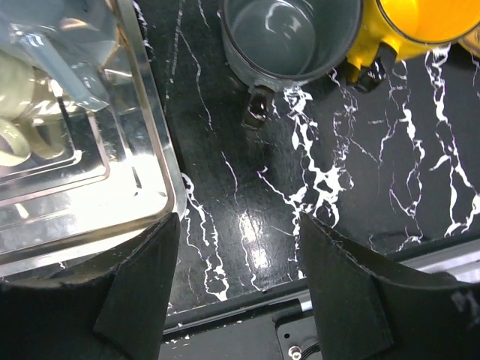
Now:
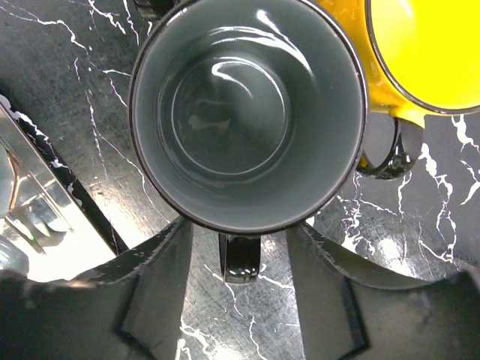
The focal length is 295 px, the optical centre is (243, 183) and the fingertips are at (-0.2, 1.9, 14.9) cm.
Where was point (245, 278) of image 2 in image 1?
[257, 122]
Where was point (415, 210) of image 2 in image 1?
[392, 162]
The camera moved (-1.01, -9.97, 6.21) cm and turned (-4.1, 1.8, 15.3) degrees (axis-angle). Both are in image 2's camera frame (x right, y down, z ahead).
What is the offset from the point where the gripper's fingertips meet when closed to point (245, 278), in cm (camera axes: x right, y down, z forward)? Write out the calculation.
Match in image 1: (257, 122)
Lens distortion: small
Without the rotation = (257, 122) rotated by (4.1, -1.8, -15.3) degrees = (228, 100)
Shift in y = 100 - 278 = -178 px
Pixels from centre = 100 - 183 = -83 px
Depth = (focal length × move down - pixels from centre × move ahead) / shift = (295 × (-9.97) - (-83) × 6.21) / (-178) = (-2941.15 - (-515.43)) / (-178) = -2425.72 / (-178) = 13.6 cm
Right of the camera = (x - centre x) × depth / focal length = (245 - 243) × 13.6 / 295 = 0.1 cm
Down from the camera = (y - centre y) × depth / focal length = (278 - 183) × 13.6 / 295 = 4.4 cm
Offset = (right, down, depth) - fingertips = (0.1, 4.4, 13.6) - (-0.2, 1.9, 14.9) = (0.3, 2.5, -1.3) cm
Would closing now pinch that exact spot? maybe
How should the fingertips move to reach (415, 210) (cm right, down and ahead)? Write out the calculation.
Match in image 1: (392, 162)
Lens distortion: small
Without the rotation = (392, 162) rotated by (4.1, -1.8, -15.3) degrees = (369, 104)
Shift in y = 104 - 210 = -106 px
Pixels from centre = 104 - 183 = -79 px
Depth = (focal length × move down - pixels from centre × move ahead) / shift = (295 × (-9.97) - (-79) × 6.21) / (-106) = (-2941.15 - (-490.59)) / (-106) = -2450.56 / (-106) = 23.1 cm
Right of the camera ≈ 13.7 cm
Down from the camera ≈ 2.1 cm
Offset = (right, down, depth) - fingertips = (13.7, 2.1, 23.1) - (-0.2, 1.9, 14.9) = (13.9, 0.2, 8.2) cm
Would closing now pinch that exact spot? no
